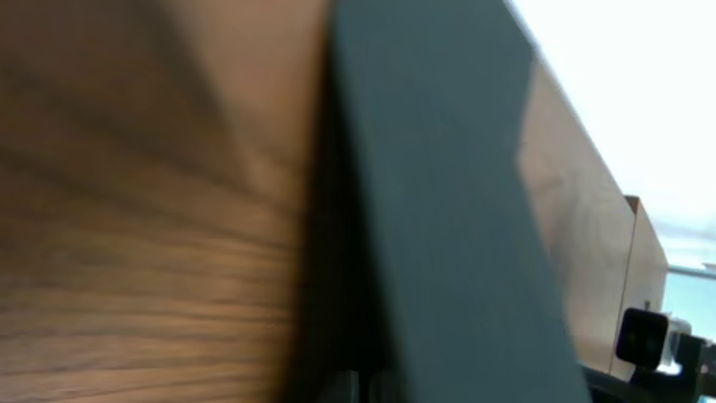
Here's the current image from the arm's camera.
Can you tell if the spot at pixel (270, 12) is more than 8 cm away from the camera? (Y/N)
Y.

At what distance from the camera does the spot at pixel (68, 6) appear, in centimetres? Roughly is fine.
10

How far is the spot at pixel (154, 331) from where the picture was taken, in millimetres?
124

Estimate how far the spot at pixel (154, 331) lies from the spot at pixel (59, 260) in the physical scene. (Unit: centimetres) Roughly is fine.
3

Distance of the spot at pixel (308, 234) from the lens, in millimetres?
170

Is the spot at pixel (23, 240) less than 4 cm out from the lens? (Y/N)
N.

